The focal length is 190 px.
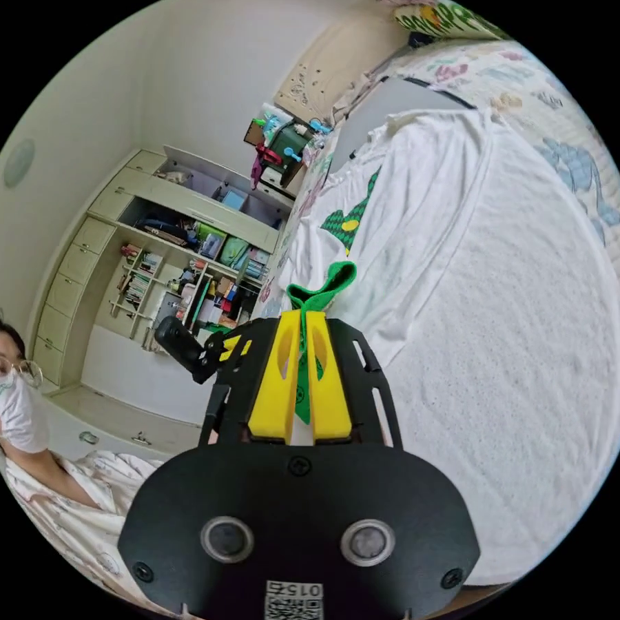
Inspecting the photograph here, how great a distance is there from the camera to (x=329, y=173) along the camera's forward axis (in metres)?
0.744

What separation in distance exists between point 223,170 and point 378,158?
3.254 metres

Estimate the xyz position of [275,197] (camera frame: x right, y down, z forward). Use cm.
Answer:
(-45.0, -154.8, 238.0)

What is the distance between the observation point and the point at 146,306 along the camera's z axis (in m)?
2.423

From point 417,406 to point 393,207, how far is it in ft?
0.977

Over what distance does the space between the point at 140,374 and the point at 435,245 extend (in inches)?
144.99

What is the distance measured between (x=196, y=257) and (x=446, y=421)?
3001mm

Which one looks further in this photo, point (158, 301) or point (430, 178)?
point (158, 301)

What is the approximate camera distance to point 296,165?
186.2 cm

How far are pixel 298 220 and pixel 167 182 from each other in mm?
2971

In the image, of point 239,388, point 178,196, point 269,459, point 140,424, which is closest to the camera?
point 269,459

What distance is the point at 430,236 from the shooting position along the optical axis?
0.707ft

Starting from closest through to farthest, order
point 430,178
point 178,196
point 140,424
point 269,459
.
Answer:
point 269,459
point 430,178
point 140,424
point 178,196

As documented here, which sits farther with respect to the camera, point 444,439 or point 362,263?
point 362,263

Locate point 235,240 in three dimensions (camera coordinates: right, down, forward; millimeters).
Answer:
(-1167, -1111, 2799)

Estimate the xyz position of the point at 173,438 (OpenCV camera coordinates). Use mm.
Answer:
(-1973, 1875, 1998)

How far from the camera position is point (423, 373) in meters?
0.153

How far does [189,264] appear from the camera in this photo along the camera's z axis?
2.611 m

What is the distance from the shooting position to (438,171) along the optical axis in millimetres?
217

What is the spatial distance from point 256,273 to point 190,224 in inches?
53.21

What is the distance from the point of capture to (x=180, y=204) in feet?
7.513

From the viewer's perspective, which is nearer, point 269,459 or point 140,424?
point 269,459

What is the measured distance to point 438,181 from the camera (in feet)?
0.706
